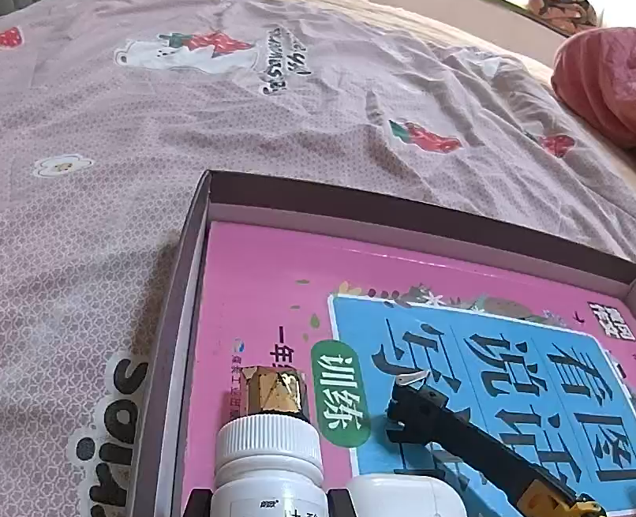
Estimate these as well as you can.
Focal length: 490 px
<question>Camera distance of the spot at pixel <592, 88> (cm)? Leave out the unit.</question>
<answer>87.0</answer>
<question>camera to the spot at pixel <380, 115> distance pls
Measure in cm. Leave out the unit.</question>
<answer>44.0</answer>
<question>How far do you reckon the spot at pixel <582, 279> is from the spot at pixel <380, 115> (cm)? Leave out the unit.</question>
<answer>23.3</answer>
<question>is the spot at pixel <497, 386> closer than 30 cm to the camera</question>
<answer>Yes.</answer>
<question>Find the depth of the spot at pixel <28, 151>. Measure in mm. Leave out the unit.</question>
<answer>269</answer>
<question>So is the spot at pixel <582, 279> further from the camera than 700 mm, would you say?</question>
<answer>No.</answer>
